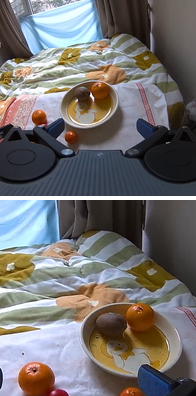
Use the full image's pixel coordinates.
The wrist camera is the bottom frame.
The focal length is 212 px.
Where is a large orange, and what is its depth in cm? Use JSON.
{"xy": [36, 378], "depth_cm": 30.4}
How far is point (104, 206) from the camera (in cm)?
117.5
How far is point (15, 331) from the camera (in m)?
0.693
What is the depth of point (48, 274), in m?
0.896
